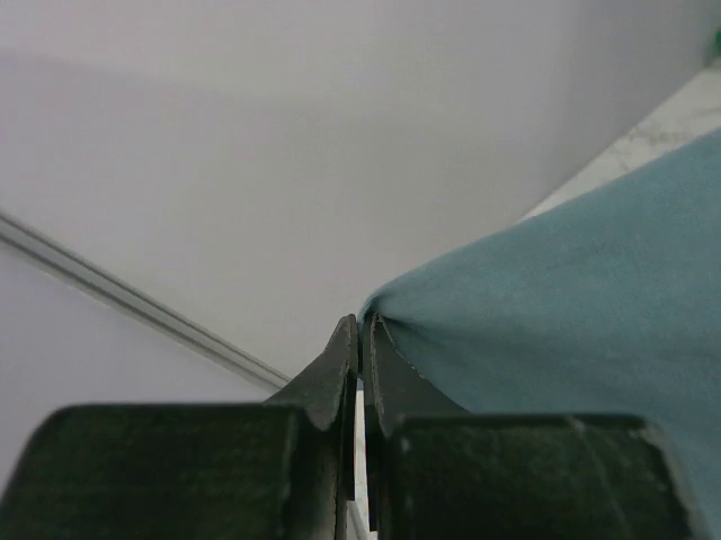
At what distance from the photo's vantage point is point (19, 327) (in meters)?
0.488

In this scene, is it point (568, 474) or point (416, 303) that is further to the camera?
point (416, 303)

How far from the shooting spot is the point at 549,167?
767 mm

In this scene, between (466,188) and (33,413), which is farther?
(466,188)

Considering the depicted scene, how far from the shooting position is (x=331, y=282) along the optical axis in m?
0.761

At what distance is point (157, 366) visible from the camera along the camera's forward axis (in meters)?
0.620

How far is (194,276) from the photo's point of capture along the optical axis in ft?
2.208

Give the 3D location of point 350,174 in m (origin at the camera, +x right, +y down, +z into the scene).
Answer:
(-0.024, -0.145, 0.660)

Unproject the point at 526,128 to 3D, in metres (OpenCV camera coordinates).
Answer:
(0.258, -0.231, 0.711)

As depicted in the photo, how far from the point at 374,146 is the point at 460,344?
534 mm

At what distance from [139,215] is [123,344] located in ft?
0.581

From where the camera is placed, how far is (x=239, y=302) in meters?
0.723

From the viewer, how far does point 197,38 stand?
20.01 inches

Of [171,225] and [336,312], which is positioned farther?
[336,312]

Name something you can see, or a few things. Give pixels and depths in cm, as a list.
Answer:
- blue cloth (564,304): 15.7 cm

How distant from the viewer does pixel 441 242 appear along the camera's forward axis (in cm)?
78.5

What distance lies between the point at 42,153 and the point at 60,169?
0.079 ft
